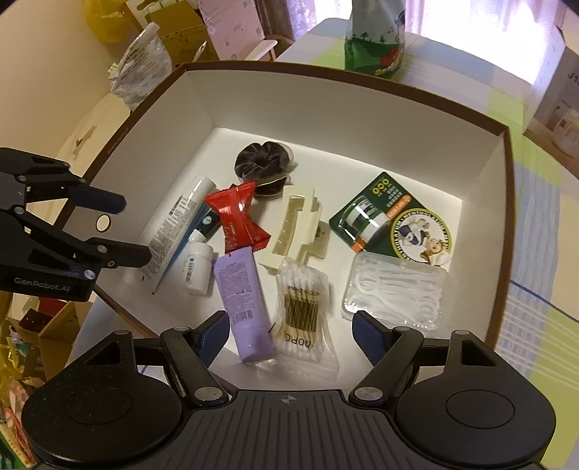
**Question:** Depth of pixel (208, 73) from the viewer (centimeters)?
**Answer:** Somewhere near 26.0 cm.

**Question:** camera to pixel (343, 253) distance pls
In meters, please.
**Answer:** The camera is 0.257 m from pixel (343, 253).

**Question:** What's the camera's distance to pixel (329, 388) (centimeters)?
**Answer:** I'd say 20.7 cm.

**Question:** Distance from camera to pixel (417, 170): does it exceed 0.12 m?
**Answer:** yes

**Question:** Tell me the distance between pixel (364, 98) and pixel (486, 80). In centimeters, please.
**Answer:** About 35.3 cm.

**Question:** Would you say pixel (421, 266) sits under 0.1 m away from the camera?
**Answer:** no

